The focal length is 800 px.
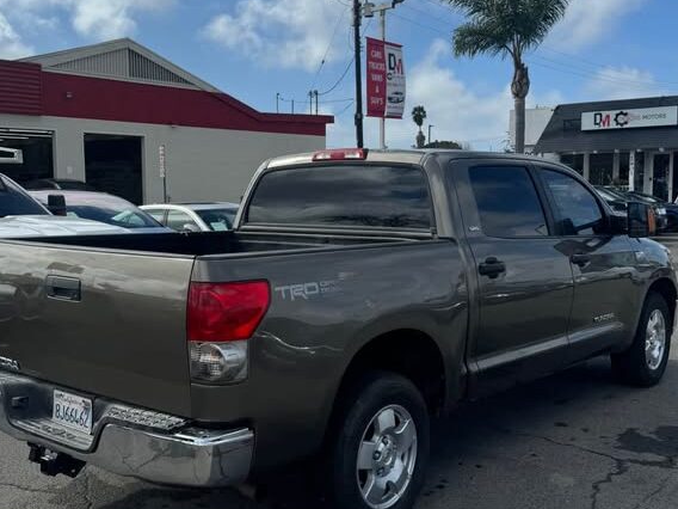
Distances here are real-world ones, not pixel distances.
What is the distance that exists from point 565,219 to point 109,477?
3.44m

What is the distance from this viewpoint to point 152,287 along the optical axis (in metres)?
3.29

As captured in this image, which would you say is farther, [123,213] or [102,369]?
[123,213]

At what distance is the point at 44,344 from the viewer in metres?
3.76

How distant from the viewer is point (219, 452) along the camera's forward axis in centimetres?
313

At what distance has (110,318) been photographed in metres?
3.44

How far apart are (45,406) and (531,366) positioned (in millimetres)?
2880

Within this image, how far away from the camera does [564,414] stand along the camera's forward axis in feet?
19.6

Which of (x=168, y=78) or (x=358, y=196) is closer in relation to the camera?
(x=358, y=196)

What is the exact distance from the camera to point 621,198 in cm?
2147

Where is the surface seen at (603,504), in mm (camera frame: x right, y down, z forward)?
(1409, 1333, 4313)

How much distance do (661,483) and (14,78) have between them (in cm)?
2159

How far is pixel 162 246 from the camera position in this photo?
17.7 feet

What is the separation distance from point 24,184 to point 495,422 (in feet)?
55.9

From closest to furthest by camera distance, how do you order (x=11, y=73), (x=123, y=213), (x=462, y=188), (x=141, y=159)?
(x=462, y=188)
(x=123, y=213)
(x=11, y=73)
(x=141, y=159)

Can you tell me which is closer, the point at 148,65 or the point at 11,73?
the point at 11,73

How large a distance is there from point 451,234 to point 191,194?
23.9 meters

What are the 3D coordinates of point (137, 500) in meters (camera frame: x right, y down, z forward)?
(-1.09, 1.34, 4.33)

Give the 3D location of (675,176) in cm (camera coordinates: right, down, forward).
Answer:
(1485, -345, 3606)

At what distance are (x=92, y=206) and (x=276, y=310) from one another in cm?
800

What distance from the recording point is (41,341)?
3.78 meters

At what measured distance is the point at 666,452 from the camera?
16.9 ft

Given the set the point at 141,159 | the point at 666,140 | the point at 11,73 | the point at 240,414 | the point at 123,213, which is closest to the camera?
the point at 240,414
